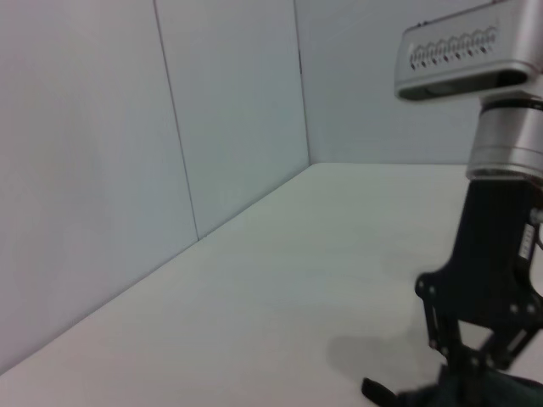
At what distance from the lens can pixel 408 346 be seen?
45.8cm

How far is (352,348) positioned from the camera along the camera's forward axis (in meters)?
0.465

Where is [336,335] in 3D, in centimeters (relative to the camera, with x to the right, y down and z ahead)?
(6.6, 12.2, 48.6)

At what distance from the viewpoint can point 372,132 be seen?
95.8 cm

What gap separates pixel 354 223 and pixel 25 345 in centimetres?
43.6

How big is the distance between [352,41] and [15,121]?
2.001 feet

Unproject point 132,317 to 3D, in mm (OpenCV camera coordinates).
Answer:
(-143, 120, 556)

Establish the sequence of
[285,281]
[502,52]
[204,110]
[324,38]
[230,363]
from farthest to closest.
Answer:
[324,38] → [204,110] → [285,281] → [230,363] → [502,52]

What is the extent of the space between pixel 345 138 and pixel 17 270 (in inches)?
25.65

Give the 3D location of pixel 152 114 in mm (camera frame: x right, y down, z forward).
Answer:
(-138, -112, 631)

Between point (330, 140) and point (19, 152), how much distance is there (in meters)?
0.628

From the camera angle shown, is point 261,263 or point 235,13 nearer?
point 261,263

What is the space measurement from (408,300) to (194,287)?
0.788 ft

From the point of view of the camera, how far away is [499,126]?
33.7cm

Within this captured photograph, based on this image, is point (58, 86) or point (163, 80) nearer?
point (58, 86)

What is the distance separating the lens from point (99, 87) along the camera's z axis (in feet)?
1.835

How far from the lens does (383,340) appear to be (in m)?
0.471

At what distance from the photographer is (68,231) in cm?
54.3

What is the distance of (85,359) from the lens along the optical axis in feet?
1.621

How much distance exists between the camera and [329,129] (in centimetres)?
98.9

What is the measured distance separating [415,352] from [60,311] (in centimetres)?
35.6

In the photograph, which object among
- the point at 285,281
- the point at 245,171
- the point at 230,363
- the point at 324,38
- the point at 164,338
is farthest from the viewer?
the point at 324,38

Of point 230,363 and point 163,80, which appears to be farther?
point 163,80
